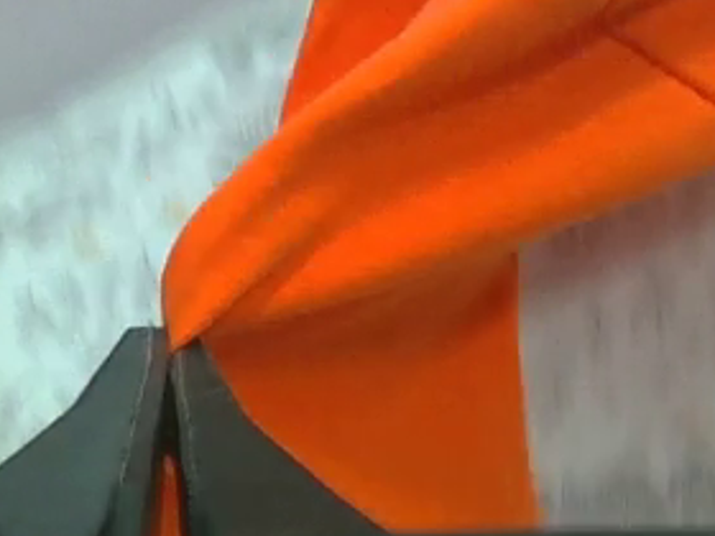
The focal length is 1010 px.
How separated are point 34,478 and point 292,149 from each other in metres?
0.08

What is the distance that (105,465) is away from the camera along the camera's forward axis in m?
0.09

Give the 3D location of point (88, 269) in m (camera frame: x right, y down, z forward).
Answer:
(-0.155, 0.001, 0.562)

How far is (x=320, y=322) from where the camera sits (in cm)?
17.3

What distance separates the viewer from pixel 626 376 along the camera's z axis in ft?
1.73

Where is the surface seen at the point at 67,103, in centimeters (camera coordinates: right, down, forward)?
(-18.8, -10.7, 62.8)

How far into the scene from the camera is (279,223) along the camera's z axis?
155 millimetres

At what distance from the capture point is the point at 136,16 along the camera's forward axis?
0.67 metres

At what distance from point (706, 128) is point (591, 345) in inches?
14.81

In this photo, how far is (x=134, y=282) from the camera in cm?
55.8

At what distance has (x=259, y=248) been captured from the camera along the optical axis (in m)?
0.15

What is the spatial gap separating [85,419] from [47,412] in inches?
17.33

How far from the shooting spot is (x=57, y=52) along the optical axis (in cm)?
64.6

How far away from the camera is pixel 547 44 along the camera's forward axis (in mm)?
167

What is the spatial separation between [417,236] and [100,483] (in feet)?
0.29

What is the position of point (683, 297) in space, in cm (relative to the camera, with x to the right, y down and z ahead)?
(16.3, 1.4, 55.2)

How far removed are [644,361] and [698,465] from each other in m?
0.06
